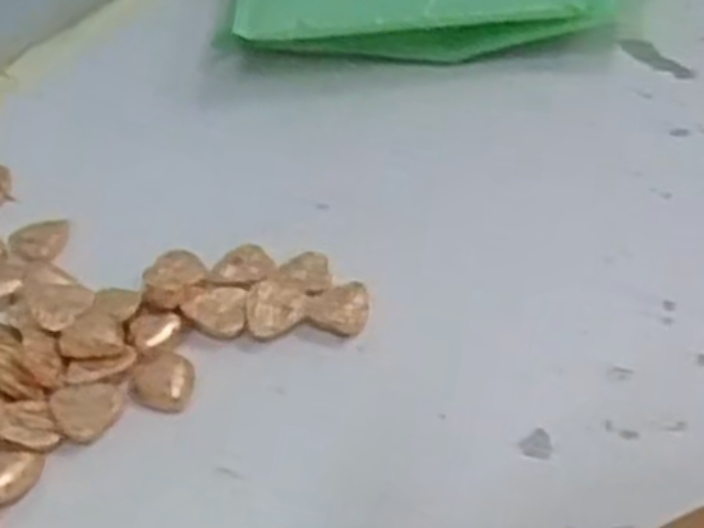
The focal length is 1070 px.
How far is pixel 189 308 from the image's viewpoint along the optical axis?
0.560 meters

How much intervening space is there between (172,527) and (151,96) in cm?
37.8

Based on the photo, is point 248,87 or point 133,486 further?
point 248,87

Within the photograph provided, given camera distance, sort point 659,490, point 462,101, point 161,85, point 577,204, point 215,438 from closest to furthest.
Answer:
point 659,490 < point 215,438 < point 577,204 < point 462,101 < point 161,85

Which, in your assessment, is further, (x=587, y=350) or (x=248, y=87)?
(x=248, y=87)

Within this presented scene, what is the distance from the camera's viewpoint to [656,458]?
0.466 metres

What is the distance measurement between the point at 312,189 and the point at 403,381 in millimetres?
173

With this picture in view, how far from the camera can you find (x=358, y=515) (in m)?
0.464

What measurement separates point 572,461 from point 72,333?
25.4 cm

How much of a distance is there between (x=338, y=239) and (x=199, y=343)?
98mm

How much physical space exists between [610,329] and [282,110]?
289 millimetres

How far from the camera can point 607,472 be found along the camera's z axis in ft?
1.527

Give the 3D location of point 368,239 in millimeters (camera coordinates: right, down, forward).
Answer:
(9, -13, 583)

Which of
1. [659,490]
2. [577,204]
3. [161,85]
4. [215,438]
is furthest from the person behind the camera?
[161,85]

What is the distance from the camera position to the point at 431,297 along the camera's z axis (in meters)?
0.552

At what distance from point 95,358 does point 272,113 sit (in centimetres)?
24.1

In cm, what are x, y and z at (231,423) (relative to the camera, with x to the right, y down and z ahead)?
(-5.6, 7.5, 51.1)

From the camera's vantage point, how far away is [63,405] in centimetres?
52.1

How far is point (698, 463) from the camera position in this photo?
459 mm

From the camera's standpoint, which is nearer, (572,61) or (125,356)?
(125,356)

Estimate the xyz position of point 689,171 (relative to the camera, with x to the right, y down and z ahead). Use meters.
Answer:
(0.195, -0.053, 0.614)

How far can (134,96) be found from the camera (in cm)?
76.5

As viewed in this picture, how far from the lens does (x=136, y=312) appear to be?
56.3 centimetres
